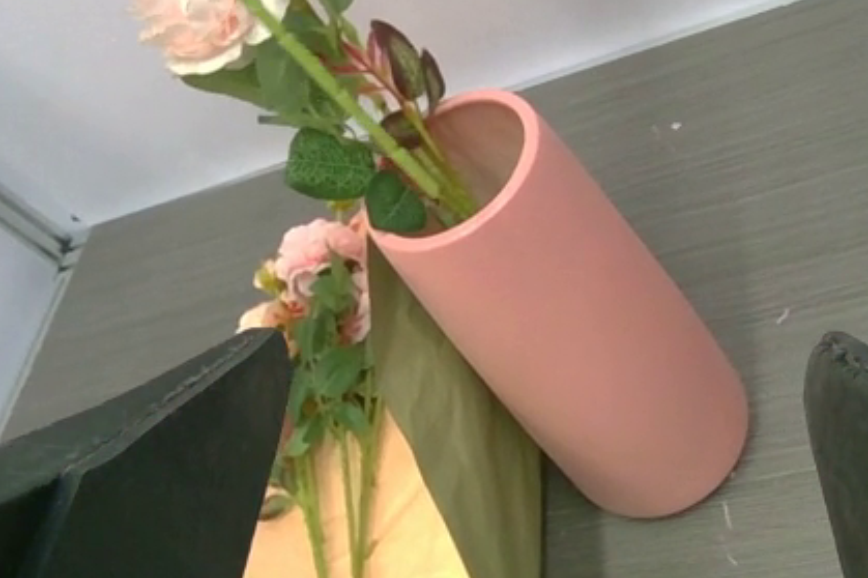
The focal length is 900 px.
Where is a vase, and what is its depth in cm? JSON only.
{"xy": [558, 305], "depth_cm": 39.0}
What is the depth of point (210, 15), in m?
0.317
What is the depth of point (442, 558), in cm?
58.7
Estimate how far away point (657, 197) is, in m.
0.697
